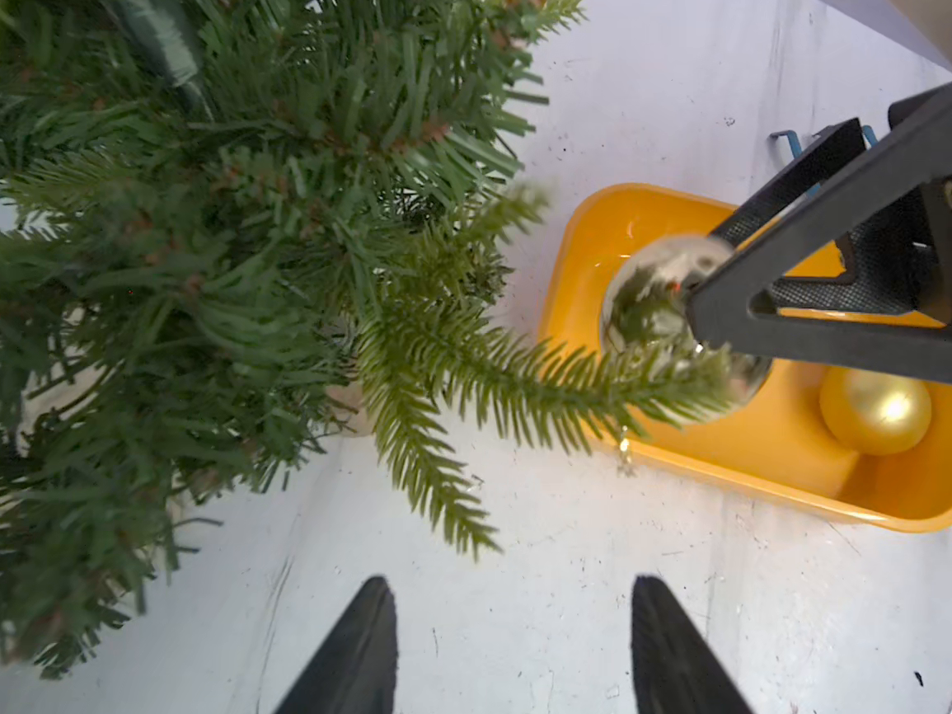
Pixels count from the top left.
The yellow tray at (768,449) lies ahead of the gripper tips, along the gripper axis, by 21 cm.
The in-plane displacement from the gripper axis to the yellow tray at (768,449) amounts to 16 cm to the right and 16 cm down.
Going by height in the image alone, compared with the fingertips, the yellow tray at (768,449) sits higher.
